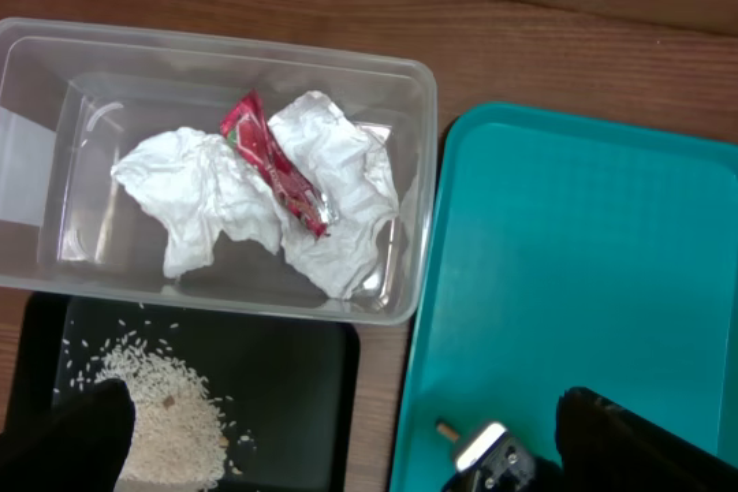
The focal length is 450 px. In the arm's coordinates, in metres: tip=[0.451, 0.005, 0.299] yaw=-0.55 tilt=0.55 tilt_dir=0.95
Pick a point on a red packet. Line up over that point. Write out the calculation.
Red packet: at (246, 134)
Going straight down, the gripper lands at: (331, 324)
Offset right in the picture ≈ -0.071 m
Offset up in the picture ≈ 0.151 m
Picture right, in the arm's axes = (cos(yaw), sin(yaw)) = (cos(-0.55), sin(-0.55)) = (0.853, -0.523)
Picture up, in the arm's axes = (-sin(yaw), cos(yaw)) = (0.523, 0.853)
Move = offset right × picture right + offset up × picture up = -0.071 × (0.853, -0.523) + 0.151 × (0.523, 0.853) = (0.018, 0.166) m
Target = tip + move = (0.451, 0.005) + (0.018, 0.166) = (0.469, 0.171) m
Distance to move = √(0.018² + 0.166²) = 0.167 m
Lined up to begin with (within 0.02 m)? 0.167 ≥ 0.02, so no
